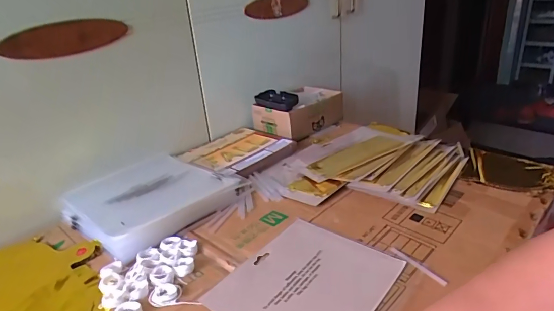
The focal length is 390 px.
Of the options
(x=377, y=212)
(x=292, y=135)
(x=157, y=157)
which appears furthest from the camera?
(x=292, y=135)

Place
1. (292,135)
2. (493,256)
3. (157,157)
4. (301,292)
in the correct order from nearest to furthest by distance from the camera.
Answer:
(301,292) < (493,256) < (157,157) < (292,135)

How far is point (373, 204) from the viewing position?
0.605 metres

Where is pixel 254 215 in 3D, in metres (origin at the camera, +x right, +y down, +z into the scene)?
(-0.035, 0.095, 0.609)

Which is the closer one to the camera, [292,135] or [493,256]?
[493,256]

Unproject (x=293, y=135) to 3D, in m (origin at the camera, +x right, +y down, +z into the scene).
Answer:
(0.036, -0.044, 0.852)

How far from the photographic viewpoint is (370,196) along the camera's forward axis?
620 millimetres

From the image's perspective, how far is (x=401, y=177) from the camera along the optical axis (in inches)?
25.28

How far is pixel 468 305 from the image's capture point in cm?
31.4

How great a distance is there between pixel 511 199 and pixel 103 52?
0.721m

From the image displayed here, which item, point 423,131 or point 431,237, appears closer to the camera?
point 431,237

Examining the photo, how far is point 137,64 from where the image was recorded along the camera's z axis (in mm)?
698

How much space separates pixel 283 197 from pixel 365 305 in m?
0.255

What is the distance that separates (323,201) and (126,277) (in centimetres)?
30.2

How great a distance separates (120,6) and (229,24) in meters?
0.287

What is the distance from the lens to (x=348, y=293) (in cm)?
44.4

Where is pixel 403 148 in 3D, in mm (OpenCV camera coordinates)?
(230, -13, 706)

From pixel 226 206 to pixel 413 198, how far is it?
0.295 metres

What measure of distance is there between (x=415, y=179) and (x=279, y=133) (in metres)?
0.332

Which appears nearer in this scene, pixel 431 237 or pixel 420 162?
pixel 431 237

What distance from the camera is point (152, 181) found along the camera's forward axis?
69.6 cm

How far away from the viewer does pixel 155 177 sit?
708 millimetres

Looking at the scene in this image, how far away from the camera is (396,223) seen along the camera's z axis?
0.563 m
